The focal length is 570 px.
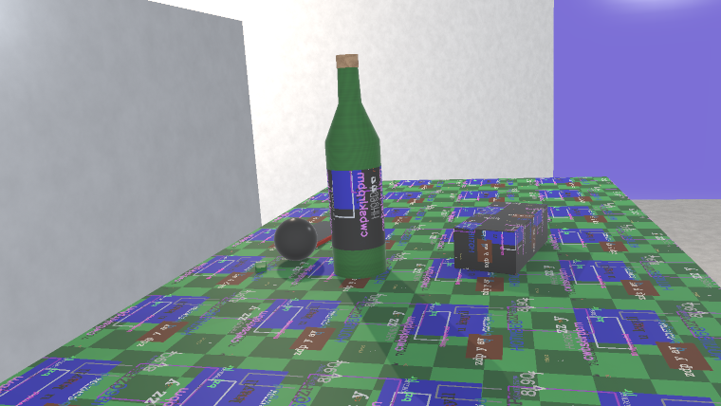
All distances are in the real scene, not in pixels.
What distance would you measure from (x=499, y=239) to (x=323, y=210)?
55.4cm

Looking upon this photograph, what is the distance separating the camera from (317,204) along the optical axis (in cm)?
130.8

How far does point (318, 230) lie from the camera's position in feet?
3.372

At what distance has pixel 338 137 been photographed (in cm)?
75.3

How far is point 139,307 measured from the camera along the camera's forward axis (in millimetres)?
728

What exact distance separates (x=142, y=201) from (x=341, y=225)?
0.568 metres

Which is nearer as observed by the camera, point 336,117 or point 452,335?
point 452,335

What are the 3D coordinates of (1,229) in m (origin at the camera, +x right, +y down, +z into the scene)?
(-0.522, 0.038, 0.845)

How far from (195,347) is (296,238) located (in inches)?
10.88

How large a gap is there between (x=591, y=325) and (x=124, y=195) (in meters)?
0.879

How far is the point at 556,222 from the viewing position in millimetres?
1014

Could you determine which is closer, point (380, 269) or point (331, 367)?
point (331, 367)

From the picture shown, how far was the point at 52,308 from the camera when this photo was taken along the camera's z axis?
937mm

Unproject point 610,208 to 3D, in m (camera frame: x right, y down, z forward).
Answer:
(0.487, 0.010, 1.095)

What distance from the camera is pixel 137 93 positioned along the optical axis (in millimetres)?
1147

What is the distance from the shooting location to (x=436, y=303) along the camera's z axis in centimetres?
67.8
